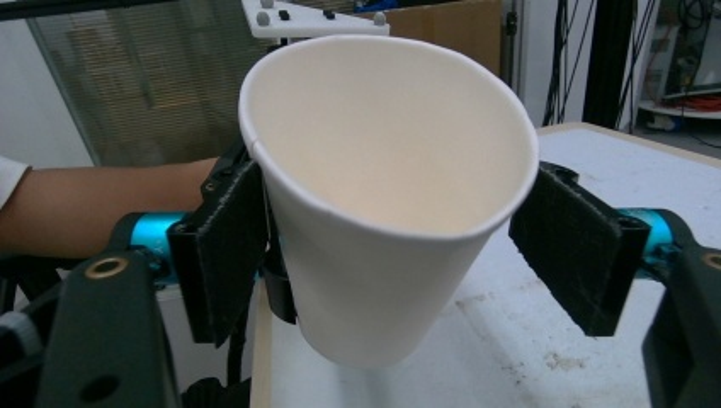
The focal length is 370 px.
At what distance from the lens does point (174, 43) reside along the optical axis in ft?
5.17

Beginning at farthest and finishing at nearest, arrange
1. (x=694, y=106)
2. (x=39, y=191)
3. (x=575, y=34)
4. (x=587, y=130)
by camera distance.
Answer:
(x=694, y=106) > (x=575, y=34) > (x=587, y=130) > (x=39, y=191)

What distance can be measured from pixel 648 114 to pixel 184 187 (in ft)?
10.63

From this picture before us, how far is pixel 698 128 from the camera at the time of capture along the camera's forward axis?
8.174ft

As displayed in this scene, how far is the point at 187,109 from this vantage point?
1.70 m

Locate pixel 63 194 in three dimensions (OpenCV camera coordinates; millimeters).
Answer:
(-261, -8, 323)

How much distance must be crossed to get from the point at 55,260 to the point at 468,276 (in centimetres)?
39.5

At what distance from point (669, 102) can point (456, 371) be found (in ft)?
10.72

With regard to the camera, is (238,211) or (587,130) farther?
(587,130)

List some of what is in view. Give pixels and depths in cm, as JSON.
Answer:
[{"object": "cup", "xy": [383, 170], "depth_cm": 14.4}]

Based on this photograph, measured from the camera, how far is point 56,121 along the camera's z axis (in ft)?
5.20

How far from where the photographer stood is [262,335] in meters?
0.28

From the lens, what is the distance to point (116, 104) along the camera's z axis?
160.7cm

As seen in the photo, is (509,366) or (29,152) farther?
(29,152)

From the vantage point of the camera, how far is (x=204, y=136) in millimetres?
1767

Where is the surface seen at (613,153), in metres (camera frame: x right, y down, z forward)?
(0.340, -0.067, 0.494)

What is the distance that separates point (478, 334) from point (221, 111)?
5.740 ft

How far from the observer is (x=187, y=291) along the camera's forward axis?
71 millimetres
